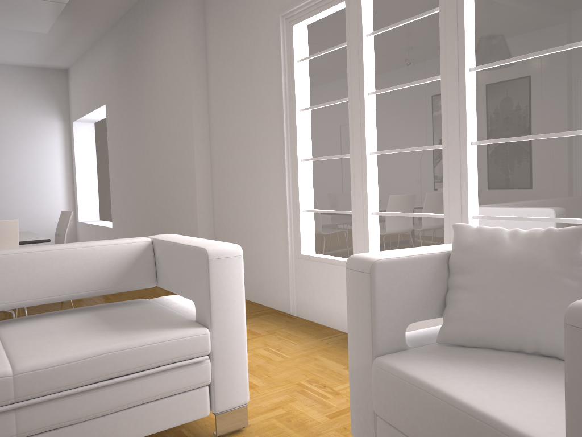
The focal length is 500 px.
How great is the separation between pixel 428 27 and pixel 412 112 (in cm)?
51

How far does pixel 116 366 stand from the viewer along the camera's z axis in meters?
1.93

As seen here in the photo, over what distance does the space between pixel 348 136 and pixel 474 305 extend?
6.76 feet

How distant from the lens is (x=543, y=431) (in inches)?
47.7

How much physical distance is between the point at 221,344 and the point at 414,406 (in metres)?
0.94

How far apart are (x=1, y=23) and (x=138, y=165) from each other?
251cm

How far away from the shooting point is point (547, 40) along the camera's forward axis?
2.44 metres

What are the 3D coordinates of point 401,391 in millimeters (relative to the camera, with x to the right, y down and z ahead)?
(354, 588, 1614)

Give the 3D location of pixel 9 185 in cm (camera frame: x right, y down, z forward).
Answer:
(-522, -42, 937)

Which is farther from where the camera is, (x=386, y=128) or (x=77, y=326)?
(x=386, y=128)

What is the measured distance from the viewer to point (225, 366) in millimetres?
2212

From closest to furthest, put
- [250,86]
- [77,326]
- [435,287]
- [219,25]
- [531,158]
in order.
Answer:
[435,287]
[77,326]
[531,158]
[250,86]
[219,25]

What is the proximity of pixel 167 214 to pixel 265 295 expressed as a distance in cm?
199

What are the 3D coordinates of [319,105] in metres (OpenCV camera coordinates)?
(0.22, -0.79, 3.88)

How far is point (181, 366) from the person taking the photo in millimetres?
2098

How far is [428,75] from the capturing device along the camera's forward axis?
3.03 m

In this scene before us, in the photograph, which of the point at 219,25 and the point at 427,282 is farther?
the point at 219,25

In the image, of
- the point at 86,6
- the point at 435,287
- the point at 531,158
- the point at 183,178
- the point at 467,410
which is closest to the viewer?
the point at 467,410

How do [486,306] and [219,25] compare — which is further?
[219,25]

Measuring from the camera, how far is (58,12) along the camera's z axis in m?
6.20

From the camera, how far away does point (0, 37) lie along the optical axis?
25.3 ft

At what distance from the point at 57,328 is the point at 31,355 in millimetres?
349

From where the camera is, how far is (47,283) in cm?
236
